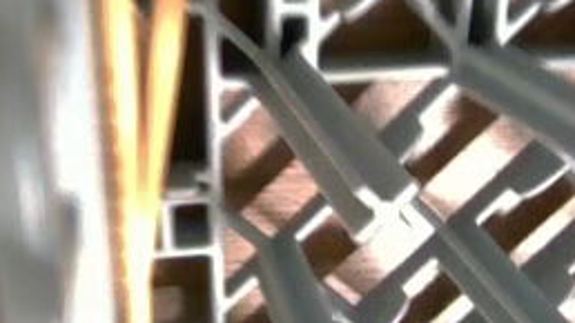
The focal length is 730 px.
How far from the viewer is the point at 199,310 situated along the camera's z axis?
21.3 centimetres

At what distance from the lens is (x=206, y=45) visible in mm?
175

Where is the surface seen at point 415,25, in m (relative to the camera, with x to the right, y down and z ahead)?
(0.033, -0.036, 0.193)

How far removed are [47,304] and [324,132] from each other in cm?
6.1

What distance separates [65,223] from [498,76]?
0.386 ft

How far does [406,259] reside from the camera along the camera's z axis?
22.5 centimetres

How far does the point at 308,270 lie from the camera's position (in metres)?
0.19

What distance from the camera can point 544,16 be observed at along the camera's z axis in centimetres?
20.0

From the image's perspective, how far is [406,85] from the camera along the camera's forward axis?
203 mm

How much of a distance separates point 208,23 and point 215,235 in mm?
59

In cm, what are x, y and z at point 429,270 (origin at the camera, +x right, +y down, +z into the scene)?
(4.2, 3.3, 22.5)

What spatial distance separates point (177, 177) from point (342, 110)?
0.213ft

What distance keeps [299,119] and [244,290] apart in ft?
0.26

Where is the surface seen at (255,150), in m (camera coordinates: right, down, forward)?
(-0.009, -0.003, 0.199)

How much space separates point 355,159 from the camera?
0.12 metres

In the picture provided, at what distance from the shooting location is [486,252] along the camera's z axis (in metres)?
0.20

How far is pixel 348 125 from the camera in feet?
0.44

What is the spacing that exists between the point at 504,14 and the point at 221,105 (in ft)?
0.25
